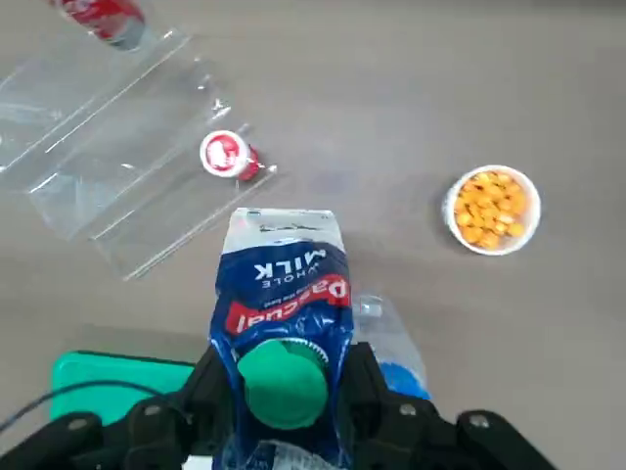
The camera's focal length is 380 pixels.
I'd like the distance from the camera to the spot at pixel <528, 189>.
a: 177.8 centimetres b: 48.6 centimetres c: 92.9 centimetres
b
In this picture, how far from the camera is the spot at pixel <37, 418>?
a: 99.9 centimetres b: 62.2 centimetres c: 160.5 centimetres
b
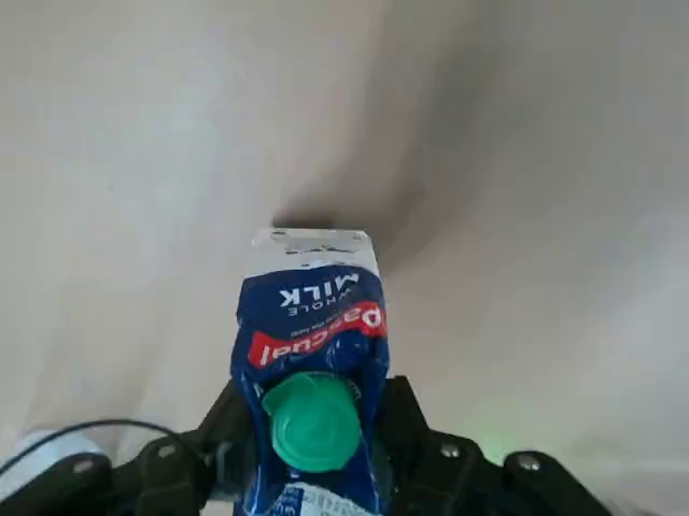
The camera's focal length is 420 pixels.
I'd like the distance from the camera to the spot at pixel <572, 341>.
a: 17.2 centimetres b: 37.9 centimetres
b
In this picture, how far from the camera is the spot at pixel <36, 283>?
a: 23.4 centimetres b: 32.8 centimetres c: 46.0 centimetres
b
